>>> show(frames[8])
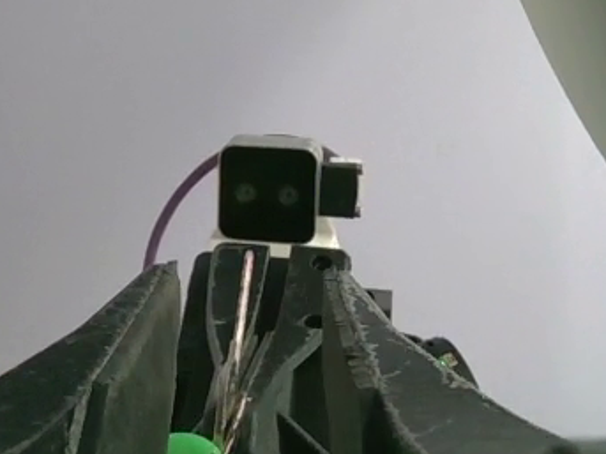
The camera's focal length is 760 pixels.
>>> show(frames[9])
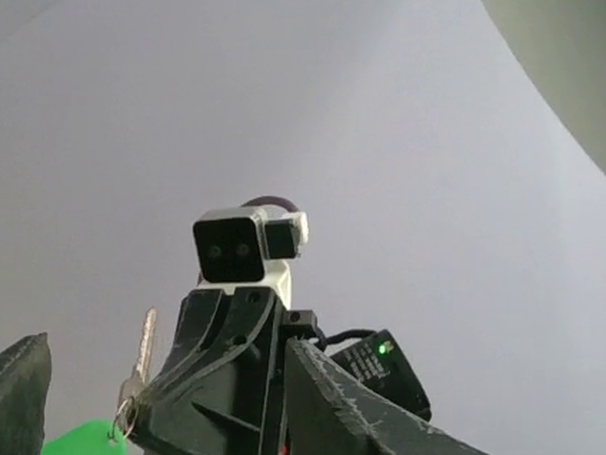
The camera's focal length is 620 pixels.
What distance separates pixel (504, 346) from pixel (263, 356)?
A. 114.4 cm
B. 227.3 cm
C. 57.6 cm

C

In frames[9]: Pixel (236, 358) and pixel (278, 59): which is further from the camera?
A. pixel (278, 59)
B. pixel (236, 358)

A

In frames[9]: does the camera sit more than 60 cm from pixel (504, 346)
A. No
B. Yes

B

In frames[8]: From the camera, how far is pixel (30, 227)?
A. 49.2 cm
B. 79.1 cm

B

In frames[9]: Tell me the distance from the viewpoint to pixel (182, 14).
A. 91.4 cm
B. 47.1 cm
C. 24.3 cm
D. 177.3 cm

A

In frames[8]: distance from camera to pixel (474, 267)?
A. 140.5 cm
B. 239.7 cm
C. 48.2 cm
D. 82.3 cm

D

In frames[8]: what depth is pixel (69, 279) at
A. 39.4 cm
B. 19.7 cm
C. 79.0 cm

C

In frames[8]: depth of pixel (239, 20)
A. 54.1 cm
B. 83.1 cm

B

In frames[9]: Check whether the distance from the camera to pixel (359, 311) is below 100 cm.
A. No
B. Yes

B

